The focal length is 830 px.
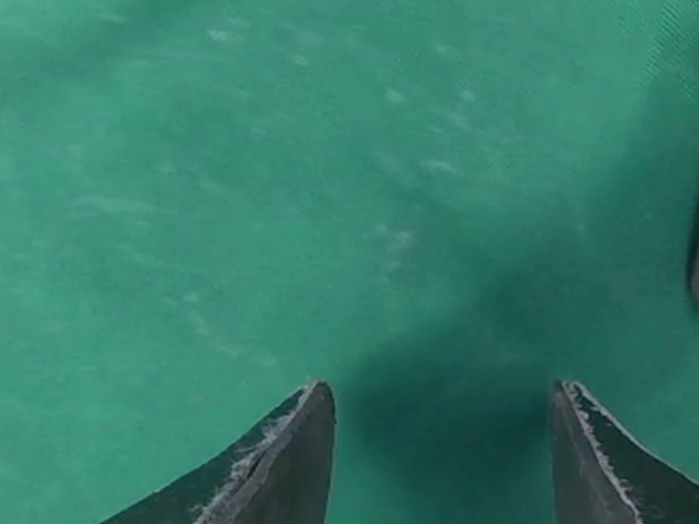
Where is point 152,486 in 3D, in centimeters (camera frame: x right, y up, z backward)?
(-4.0, -4.6, -17.9)

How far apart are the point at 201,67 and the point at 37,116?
31 millimetres

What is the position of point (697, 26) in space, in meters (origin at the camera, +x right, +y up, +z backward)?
(0.067, 0.046, -0.152)

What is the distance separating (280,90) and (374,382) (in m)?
0.060

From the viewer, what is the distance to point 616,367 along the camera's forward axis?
6.71 inches

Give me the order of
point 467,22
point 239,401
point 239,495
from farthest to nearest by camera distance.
point 239,401 > point 467,22 > point 239,495

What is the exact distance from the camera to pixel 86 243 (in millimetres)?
169

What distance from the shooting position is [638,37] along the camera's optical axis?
6.04 inches

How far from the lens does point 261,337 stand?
0.171 meters

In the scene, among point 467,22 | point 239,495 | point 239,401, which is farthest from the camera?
point 239,401

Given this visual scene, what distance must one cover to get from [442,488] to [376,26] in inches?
3.78

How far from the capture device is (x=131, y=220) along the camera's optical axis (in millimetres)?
167

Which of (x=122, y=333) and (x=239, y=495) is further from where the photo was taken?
(x=122, y=333)

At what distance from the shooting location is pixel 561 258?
0.164 metres

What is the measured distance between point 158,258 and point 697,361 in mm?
114

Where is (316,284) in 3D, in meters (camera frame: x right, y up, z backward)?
(-0.006, -0.004, -0.167)

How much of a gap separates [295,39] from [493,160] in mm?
43

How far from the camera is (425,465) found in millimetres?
176

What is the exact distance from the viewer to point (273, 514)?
0.339ft

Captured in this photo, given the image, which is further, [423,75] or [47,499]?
[47,499]

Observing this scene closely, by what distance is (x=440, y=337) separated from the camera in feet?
0.550

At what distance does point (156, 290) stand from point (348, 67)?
5.8cm

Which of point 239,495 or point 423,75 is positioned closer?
point 239,495
